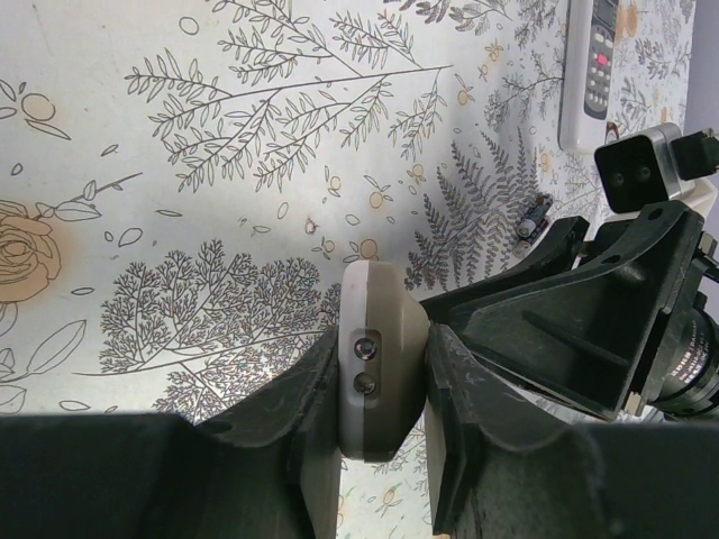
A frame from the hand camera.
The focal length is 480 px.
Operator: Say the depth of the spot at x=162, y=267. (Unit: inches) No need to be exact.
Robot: 7 inches.
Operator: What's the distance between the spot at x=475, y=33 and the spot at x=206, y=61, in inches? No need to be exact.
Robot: 7 inches.
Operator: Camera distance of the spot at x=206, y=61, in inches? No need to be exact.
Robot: 7 inches.
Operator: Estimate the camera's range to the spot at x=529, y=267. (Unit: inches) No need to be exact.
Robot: 10 inches.
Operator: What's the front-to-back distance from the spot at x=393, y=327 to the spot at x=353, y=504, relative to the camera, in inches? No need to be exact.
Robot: 6 inches.
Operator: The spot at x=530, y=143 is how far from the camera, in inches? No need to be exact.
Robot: 13 inches.
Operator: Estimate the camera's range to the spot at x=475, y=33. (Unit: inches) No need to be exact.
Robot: 11 inches.
